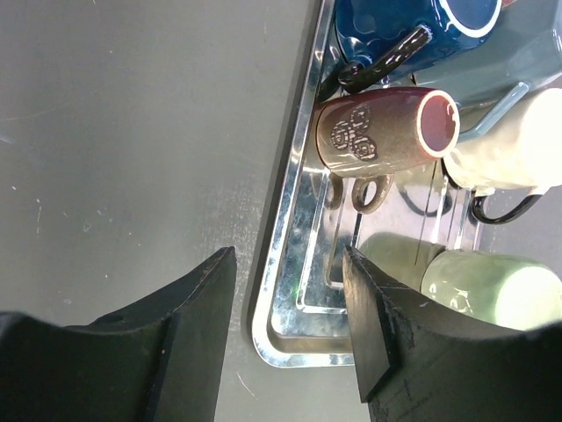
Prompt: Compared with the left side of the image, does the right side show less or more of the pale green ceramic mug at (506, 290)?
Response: more

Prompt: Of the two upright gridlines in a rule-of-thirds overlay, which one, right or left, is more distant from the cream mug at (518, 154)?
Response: left

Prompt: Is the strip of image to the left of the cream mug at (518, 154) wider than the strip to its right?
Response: yes

